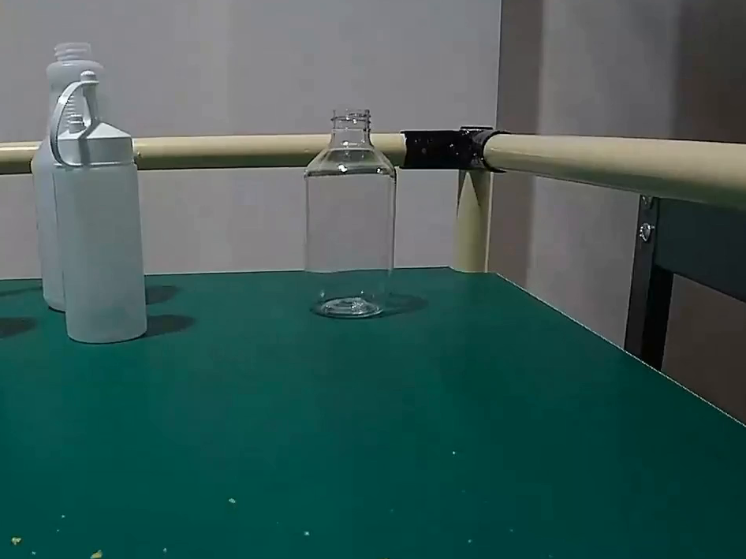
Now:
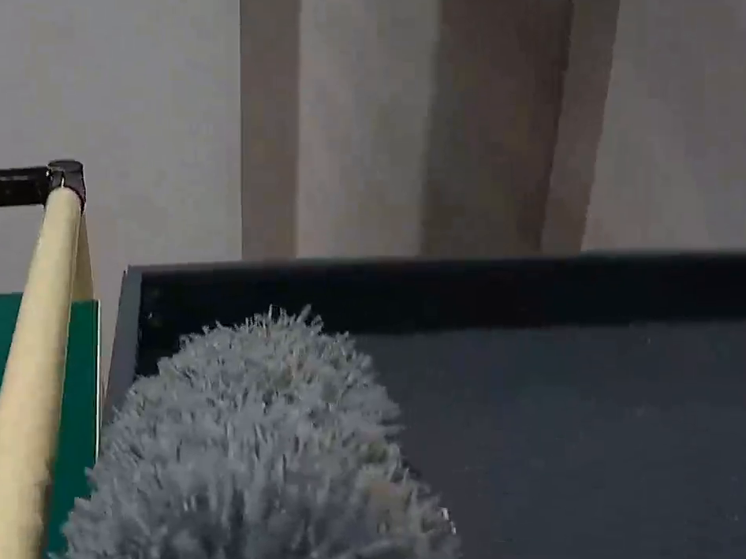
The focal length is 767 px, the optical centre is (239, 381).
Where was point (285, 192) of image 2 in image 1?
[513, 276]
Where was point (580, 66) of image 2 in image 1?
out of view
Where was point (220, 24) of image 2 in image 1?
[477, 97]
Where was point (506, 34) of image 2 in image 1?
[736, 128]
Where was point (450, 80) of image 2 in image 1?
hidden
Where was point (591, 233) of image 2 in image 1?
out of view
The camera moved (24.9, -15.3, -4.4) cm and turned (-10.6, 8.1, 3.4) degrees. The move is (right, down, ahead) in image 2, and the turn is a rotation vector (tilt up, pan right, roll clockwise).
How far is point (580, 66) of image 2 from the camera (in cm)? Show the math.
Match in image 1: out of view, so can't triangulate
Estimated depth ≈ 166.0 cm
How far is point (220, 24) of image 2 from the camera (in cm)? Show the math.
Match in image 1: (477, 97)
Lens distortion: too large to triangulate
Estimated depth ≈ 138.5 cm
